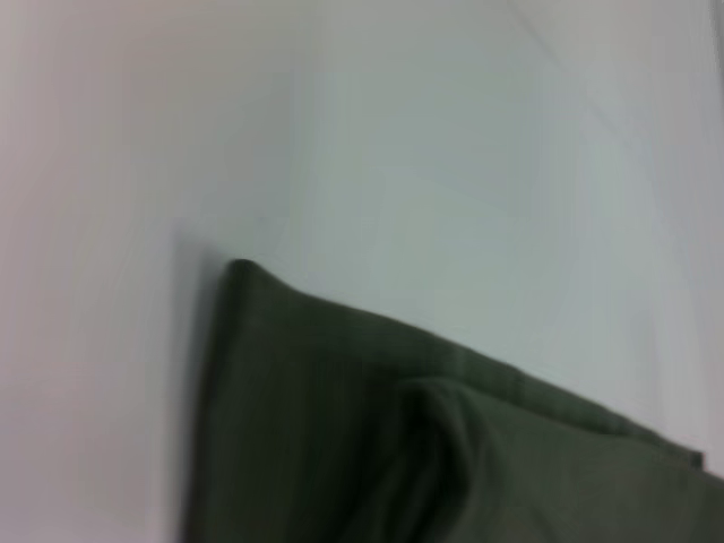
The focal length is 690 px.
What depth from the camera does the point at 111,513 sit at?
0.598ft

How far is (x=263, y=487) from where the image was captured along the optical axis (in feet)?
0.720

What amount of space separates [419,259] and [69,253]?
16.6cm

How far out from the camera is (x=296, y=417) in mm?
236

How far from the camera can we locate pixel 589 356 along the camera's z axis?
44.8cm

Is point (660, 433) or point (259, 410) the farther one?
point (660, 433)

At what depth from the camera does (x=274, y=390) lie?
0.754 ft

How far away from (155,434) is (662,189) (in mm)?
592

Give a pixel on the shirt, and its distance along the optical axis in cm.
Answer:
(431, 441), 24.8 cm

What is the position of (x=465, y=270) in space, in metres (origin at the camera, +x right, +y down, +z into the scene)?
(0.055, -0.002, 0.344)

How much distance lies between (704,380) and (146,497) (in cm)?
60.8

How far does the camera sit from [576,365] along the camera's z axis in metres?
0.429

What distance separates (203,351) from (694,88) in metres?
0.830

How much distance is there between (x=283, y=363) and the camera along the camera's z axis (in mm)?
235

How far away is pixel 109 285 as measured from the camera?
192mm

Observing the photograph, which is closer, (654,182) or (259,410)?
(259,410)

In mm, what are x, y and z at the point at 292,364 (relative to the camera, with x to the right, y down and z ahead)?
(-21, 31, 238)

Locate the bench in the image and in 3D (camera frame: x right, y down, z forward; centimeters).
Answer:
(395, 147), at (1.9, -5.8, 31.4)

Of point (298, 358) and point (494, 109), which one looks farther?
point (494, 109)
